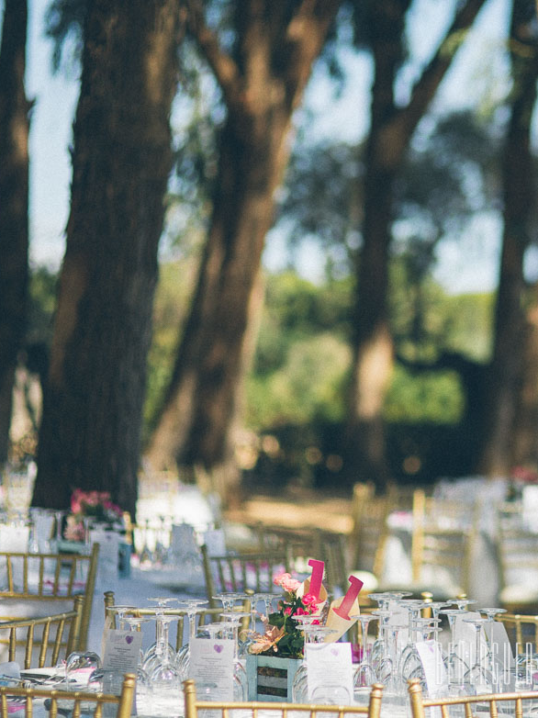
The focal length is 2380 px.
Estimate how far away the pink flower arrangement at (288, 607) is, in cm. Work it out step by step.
Edge pixels: (307, 578), (270, 656)
Physical span: about 22.4 cm
Apparent span = sqrt((307 - 270)^2 + (656 - 578)^2) = 86 px
Depth = focal length * physical span / apparent span = 2380 * 22.4 / 86 = 619.9 cm
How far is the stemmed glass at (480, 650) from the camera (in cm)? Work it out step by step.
Edge pixels: (479, 615), (483, 693)
Physical span: about 21.2 cm
Apparent span = sqrt((483 - 479)^2 + (693 - 615)^2) = 78 px
Depth = focal length * physical span / apparent span = 2380 * 21.2 / 78 = 646.9 cm
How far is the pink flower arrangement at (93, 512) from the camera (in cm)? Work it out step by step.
Edge pixels: (66, 517), (122, 517)
Physical span: about 28.5 cm
Apparent span = 122 - 66 = 56 px
Depth = focal length * physical span / apparent span = 2380 * 28.5 / 56 = 1211.2 cm
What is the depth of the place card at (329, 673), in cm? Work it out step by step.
Edge pixels: (329, 642), (329, 704)
Physical span: about 15.1 cm
Apparent span = 704 - 642 = 62 px
Depth = focal length * physical span / apparent span = 2380 * 15.1 / 62 = 579.6 cm
